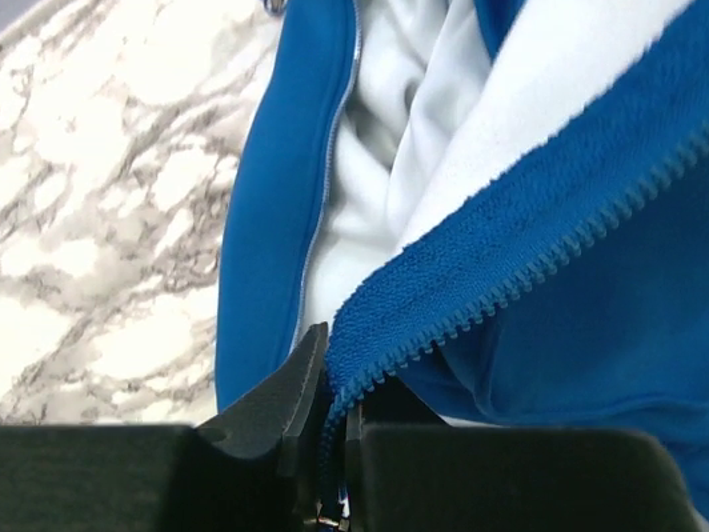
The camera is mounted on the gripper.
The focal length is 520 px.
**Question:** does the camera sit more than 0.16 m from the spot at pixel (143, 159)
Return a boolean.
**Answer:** True

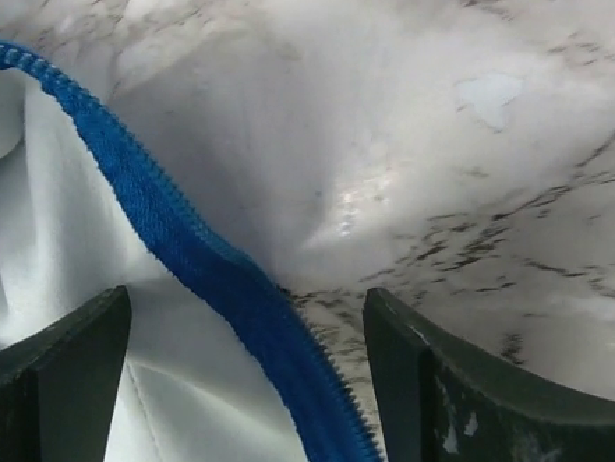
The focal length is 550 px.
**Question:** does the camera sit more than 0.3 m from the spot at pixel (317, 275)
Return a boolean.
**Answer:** False

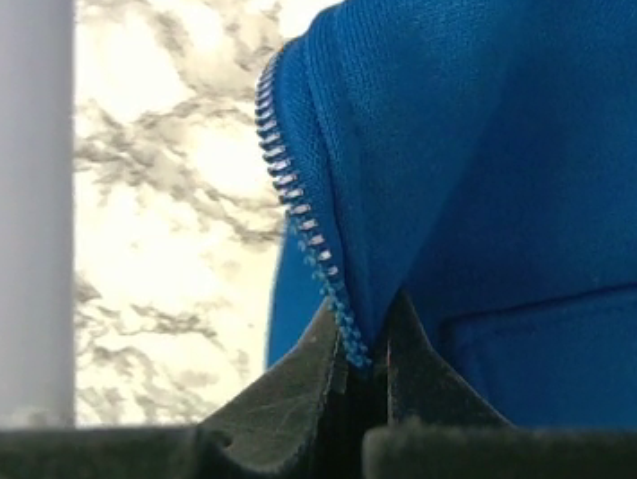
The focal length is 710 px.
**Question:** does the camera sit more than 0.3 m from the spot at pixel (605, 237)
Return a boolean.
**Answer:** False

